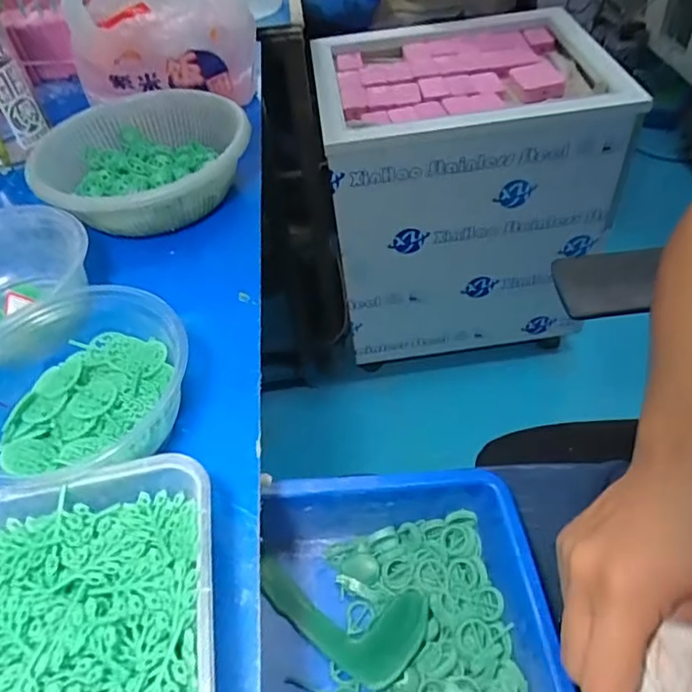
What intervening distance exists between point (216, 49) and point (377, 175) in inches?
14.66

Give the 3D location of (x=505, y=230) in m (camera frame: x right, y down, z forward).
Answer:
(0.288, -0.208, 1.023)

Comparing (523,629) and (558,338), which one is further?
(558,338)

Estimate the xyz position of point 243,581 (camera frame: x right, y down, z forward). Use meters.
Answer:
(-0.053, 0.123, 0.307)

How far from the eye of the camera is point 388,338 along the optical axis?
1.22 m

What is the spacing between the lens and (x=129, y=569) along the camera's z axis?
0.912 ft

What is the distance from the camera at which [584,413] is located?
1.37m

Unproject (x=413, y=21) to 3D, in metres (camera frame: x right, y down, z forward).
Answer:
(0.143, -0.678, 1.182)

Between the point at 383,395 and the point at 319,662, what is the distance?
921mm

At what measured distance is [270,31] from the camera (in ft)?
2.76

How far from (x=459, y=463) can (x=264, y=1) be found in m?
1.03

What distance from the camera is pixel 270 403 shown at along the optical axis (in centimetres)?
127.3

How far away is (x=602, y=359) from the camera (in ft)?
4.25

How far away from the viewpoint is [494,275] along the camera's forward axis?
1.10 meters

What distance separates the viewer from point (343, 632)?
0.42 m

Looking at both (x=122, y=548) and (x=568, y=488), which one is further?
(x=568, y=488)

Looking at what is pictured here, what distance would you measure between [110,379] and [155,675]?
177mm

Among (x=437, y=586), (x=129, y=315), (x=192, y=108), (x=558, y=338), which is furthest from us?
(x=558, y=338)

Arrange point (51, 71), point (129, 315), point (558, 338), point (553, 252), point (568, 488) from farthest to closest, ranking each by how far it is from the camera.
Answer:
1. point (558, 338)
2. point (553, 252)
3. point (51, 71)
4. point (568, 488)
5. point (129, 315)

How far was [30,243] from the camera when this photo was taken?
0.46 metres

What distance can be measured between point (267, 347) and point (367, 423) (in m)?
0.29

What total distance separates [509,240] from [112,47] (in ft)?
2.36

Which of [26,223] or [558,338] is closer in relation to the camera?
[26,223]
